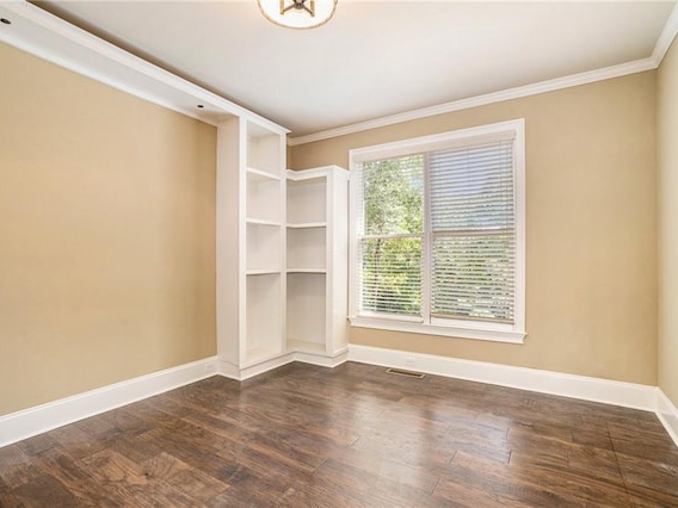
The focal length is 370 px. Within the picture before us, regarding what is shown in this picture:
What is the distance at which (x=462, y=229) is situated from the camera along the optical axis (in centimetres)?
385

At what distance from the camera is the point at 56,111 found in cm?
264

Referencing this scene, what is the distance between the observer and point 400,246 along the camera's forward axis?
423 cm

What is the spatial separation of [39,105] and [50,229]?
2.88 feet

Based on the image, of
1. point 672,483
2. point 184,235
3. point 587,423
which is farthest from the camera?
point 184,235

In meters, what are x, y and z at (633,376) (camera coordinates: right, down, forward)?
(2.39, 1.00, 3.09)

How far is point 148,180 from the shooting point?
129 inches

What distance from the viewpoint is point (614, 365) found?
10.3 ft

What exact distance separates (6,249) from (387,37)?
2.98 m

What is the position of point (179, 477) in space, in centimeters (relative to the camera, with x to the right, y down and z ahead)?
(-90, 126, 205)

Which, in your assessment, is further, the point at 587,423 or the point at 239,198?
the point at 239,198

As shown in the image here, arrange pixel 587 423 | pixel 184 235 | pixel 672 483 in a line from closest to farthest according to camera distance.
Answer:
pixel 672 483 < pixel 587 423 < pixel 184 235

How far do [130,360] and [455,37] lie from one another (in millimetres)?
3634

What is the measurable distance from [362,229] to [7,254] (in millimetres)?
3264

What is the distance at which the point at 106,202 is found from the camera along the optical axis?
295 centimetres

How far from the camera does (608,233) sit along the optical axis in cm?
318

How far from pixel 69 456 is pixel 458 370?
3.28 metres

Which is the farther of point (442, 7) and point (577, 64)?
point (577, 64)

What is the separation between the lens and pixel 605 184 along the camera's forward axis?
318 centimetres

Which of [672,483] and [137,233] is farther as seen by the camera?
[137,233]

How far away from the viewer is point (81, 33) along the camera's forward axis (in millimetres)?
2433

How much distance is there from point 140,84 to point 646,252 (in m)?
4.34

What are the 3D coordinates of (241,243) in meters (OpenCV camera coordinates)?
(-0.99, -0.10, 3.70)
